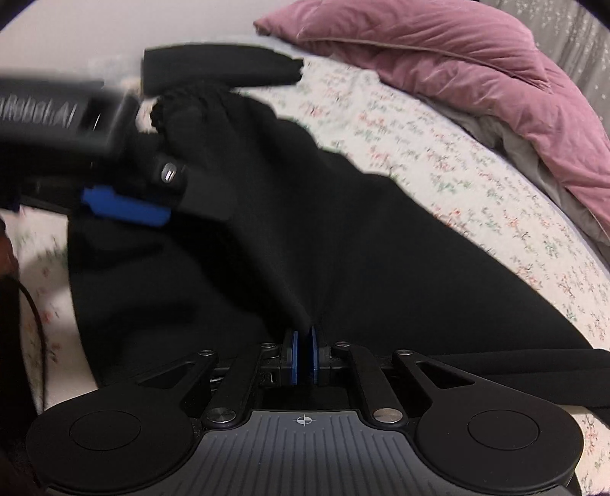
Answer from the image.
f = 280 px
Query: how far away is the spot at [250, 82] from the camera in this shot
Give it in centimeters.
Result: 38.3
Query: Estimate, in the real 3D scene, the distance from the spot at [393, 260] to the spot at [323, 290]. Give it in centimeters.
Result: 5.2
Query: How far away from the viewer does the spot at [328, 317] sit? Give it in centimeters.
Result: 15.5
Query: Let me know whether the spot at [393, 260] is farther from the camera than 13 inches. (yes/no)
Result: No
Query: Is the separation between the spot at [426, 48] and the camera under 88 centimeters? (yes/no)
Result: Yes
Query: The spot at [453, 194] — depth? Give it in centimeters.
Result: 33.4
